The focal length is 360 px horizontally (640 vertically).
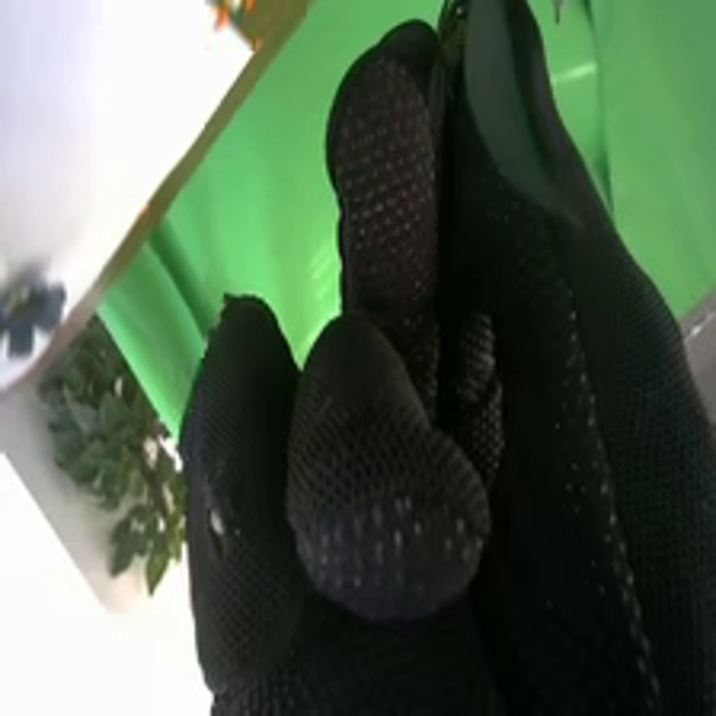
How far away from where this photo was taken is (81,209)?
0.849 ft

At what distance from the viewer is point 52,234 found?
0.25 m

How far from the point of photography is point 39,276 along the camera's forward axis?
0.861 ft

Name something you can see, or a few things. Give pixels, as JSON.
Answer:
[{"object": "thin green sprig", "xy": [455, 20]}]

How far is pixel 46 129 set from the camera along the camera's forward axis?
20.0 cm
